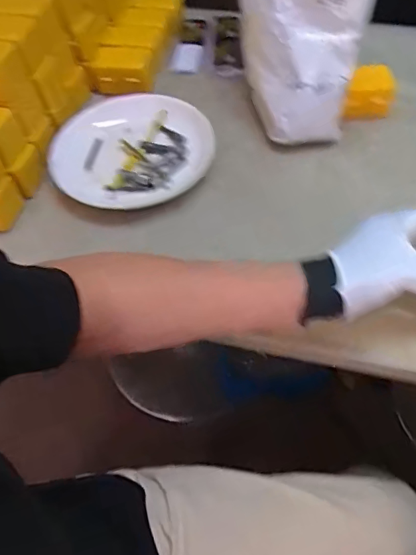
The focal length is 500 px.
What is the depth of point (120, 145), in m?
0.63
